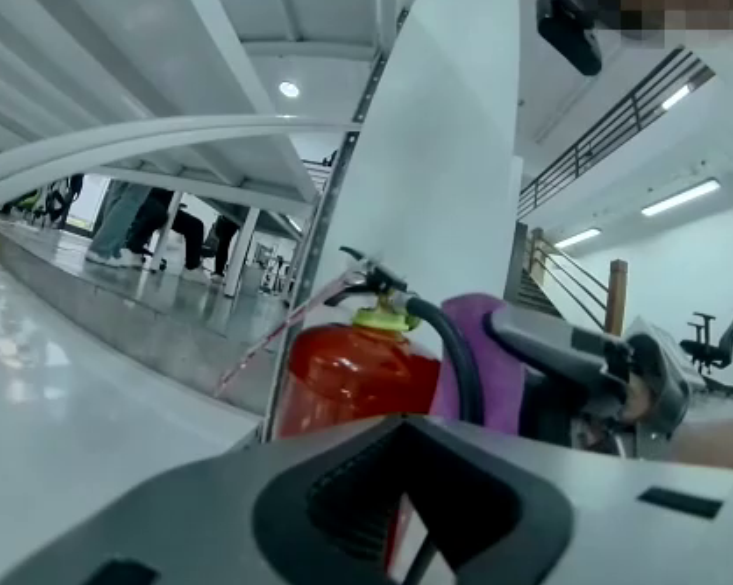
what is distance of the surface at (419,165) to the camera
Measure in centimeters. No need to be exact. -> 31
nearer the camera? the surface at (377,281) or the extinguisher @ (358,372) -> extinguisher @ (358,372)
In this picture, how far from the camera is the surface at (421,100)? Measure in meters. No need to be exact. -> 0.31
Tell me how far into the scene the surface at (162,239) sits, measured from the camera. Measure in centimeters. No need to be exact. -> 190
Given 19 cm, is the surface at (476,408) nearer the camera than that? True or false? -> True
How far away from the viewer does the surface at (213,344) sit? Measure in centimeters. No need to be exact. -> 50
